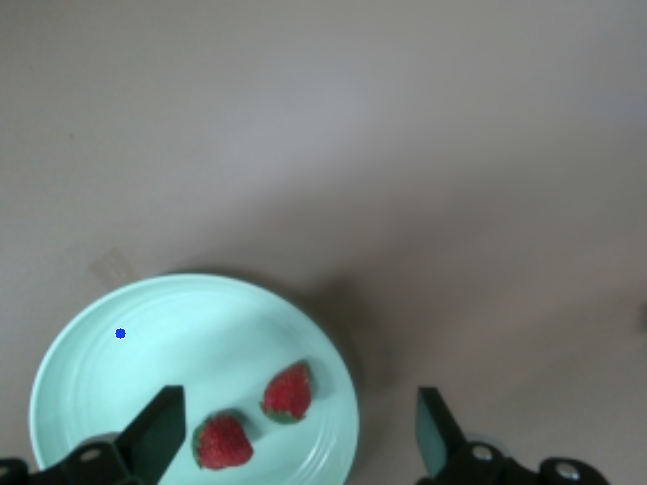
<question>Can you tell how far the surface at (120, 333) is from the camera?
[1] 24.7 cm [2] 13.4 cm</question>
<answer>1</answer>
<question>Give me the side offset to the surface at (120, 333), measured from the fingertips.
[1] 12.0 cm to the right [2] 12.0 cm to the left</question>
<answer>2</answer>
